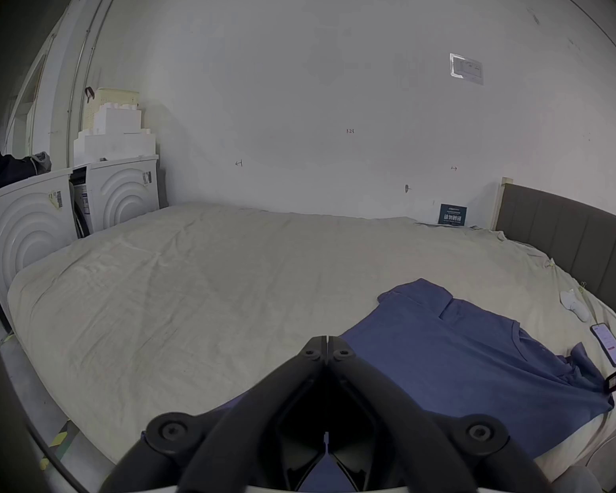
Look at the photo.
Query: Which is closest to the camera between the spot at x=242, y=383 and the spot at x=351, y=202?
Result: Looks like the spot at x=242, y=383.
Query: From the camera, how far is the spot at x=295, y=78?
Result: 1.017 meters from the camera.
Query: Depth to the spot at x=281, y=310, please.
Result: Approximately 0.426 meters.
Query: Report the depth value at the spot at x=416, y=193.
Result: That's 1.121 meters.
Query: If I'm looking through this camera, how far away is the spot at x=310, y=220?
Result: 1.036 meters.
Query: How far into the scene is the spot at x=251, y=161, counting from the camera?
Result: Estimated at 1.236 meters.
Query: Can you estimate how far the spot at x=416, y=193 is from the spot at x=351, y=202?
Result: Around 0.371 meters, point to point.
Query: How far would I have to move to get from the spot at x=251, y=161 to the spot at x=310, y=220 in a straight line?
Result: approx 0.549 meters
